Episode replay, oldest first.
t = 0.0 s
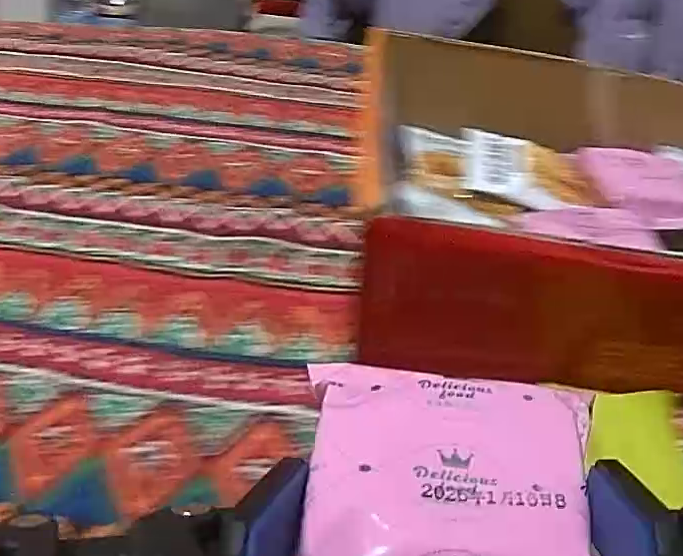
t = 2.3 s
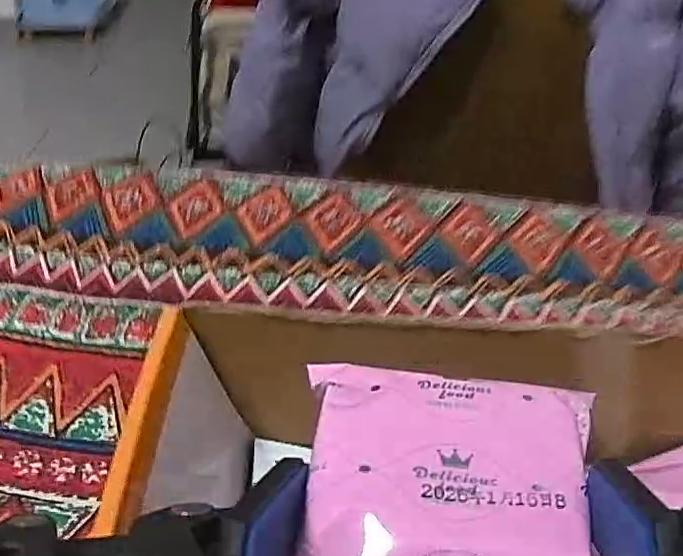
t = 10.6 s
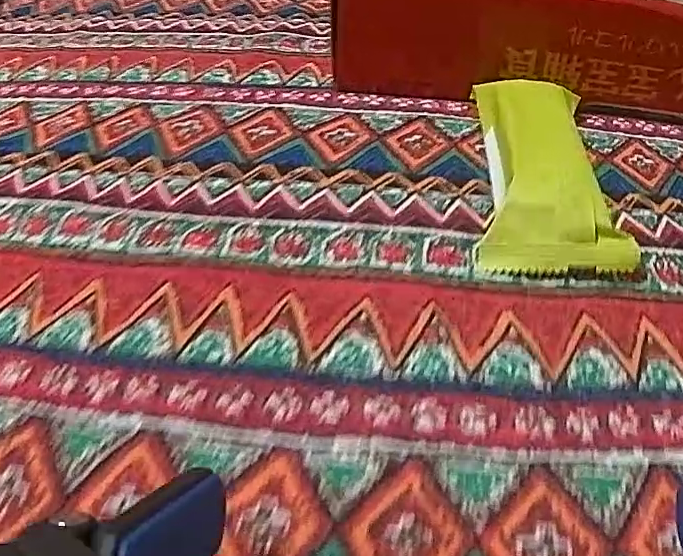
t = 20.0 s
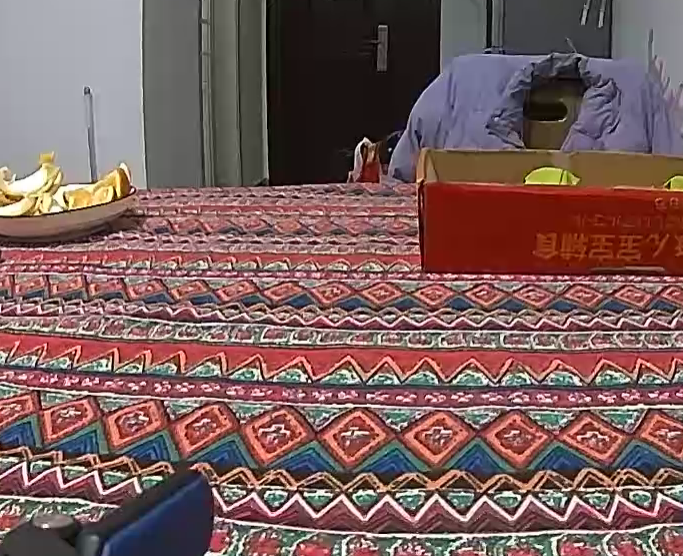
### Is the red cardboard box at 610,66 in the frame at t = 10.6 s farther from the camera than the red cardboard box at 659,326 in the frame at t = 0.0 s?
Yep.

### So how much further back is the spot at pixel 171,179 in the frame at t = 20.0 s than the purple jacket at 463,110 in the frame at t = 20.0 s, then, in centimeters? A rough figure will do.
185 centimeters.

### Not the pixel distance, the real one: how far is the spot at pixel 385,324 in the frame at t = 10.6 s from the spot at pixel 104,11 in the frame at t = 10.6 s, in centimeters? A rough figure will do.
38 centimeters.

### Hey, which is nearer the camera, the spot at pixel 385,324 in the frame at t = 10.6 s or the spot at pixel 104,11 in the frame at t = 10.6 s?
The spot at pixel 385,324 in the frame at t = 10.6 s.

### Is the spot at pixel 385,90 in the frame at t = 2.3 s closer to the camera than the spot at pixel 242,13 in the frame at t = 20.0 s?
Yep.

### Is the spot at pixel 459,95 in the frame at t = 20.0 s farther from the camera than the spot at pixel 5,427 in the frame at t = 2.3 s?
Yep.

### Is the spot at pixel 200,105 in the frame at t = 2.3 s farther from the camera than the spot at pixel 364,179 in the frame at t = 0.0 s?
Yep.

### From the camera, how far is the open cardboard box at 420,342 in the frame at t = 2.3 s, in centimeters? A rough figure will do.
24 centimeters.

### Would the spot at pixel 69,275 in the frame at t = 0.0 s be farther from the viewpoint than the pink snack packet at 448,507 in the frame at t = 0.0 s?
Yep.

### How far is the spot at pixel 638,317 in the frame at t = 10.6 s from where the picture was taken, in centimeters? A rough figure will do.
24 centimeters.

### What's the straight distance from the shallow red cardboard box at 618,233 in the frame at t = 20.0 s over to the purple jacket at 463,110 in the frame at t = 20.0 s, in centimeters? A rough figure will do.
103 centimeters.

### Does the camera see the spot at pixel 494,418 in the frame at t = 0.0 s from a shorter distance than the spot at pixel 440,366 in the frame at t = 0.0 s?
Yep.

